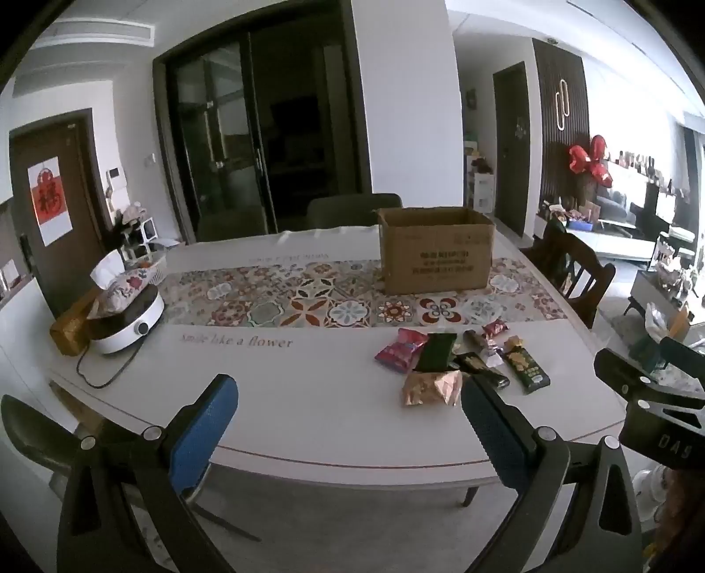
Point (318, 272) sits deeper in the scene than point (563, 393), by 39.7 centimeters.
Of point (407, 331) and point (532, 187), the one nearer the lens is point (407, 331).
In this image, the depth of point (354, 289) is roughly 59.7 centimeters.
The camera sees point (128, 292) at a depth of 51.0 centimeters.
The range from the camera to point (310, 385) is 38.3 centimeters.
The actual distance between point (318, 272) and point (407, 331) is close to 33.7 centimeters.
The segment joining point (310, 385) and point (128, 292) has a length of 53.0 centimeters.
